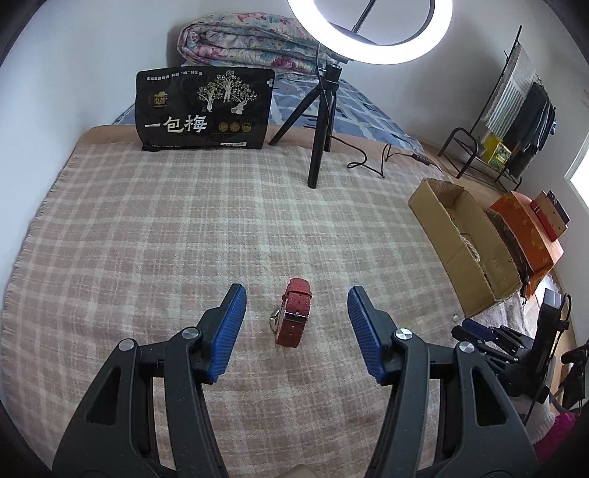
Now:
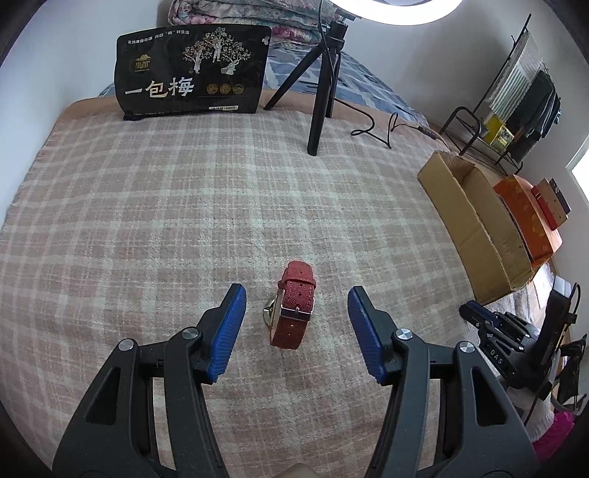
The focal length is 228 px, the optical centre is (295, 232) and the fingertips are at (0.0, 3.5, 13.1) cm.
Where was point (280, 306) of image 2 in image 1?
[284, 312]
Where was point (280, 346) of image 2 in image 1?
[283, 344]
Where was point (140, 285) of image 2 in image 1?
[166, 296]
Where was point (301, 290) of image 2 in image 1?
[300, 299]
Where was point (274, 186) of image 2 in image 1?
[278, 216]
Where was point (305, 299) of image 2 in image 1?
[303, 306]
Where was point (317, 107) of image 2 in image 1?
[316, 144]
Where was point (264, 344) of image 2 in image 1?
[270, 346]
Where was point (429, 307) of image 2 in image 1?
[416, 319]
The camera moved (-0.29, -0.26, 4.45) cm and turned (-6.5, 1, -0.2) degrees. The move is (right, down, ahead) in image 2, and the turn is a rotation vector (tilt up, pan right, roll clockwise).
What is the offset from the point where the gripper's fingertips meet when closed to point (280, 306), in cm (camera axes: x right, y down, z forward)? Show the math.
Same point in image 1: (284, 312)
Lens distortion: small
Without the rotation = (284, 312) rotated by (6.5, -1, 0.2) degrees = (280, 284)
Parallax in y = 284 - 306 = -22 px
Pixels from centre = 284 - 232 = 52 px
Depth = (focal length × move down - pixels from centre × move ahead) / parallax = (228 × (-0.26) - 52 × 4.45) / (-22) = (-59.28 - 231.4) / (-22) = -290.68 / (-22) = 13.2 cm
Right of the camera ≈ -0.9 cm
Down from the camera ≈ 4.5 cm
Offset = (right, down, depth) - fingertips = (-0.9, 4.5, 13.2) - (0.0, 3.5, 13.1) = (-0.9, 1.0, 0.1) cm
Between the fingers? maybe
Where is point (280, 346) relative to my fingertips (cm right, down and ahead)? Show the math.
Same point in image 1: (283, 344)
Lens distortion: small
Without the rotation = (283, 344) rotated by (6.5, -1, 0.2) degrees = (279, 314)
Parallax in y = 314 - 346 = -32 px
Pixels from centre = 314 - 232 = 82 px
Depth = (focal length × move down - pixels from centre × move ahead) / parallax = (228 × (-0.26) - 82 × 4.45) / (-32) = (-59.28 - 364.9) / (-32) = -424.18 / (-32) = 13.3 cm
Right of the camera ≈ -0.9 cm
Down from the camera ≈ 7.4 cm
Offset = (right, down, depth) - fingertips = (-0.9, 7.4, 13.3) - (0.0, 3.5, 13.1) = (-0.9, 3.9, 0.2) cm
Between the fingers? no
